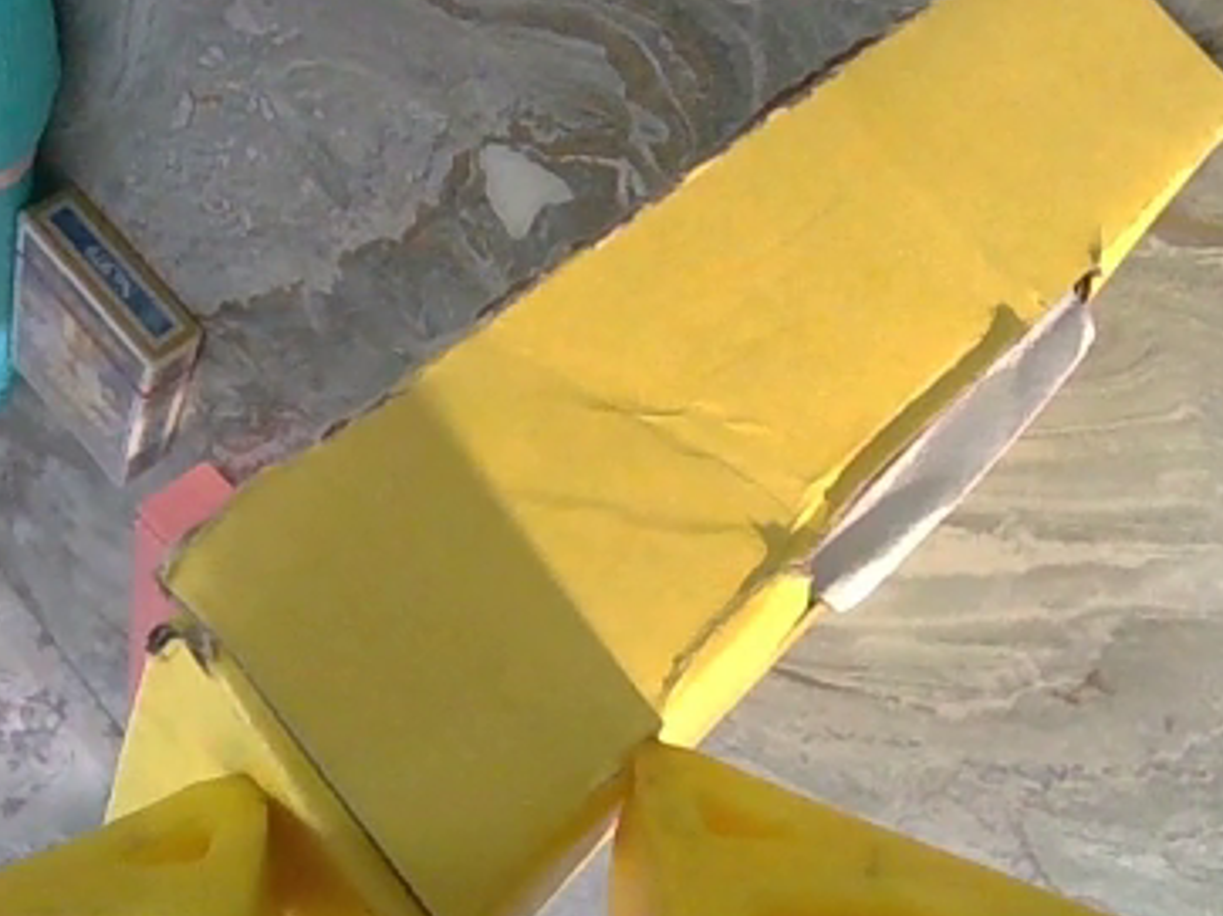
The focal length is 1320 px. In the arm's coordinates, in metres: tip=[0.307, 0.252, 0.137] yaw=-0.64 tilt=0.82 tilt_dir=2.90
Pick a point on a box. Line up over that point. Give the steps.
Box: pixel (532, 569)
Going straight down, the gripper lands at: (458, 832)
Offset right in the image ≈ -0.004 m
Offset up in the image ≈ 0.014 m
Image right, in the arm's axes = (cos(yaw), sin(yaw)) = (cos(-0.64), sin(-0.64)) = (0.802, -0.597)
Image up, in the arm's axes = (-sin(yaw), cos(yaw)) = (0.597, 0.802)
Move = offset right × image right + offset up × image up = -0.004 × (0.802, -0.597) + 0.014 × (0.597, 0.802) = (0.005, 0.014) m
New position = tip + move = (0.307, 0.252) + (0.005, 0.014) = (0.312, 0.266) m
Length of the move = √(0.005² + 0.014²) = 0.015 m
Lined up to begin with (within 0.02 m)? 0.015 < 0.02, so yes
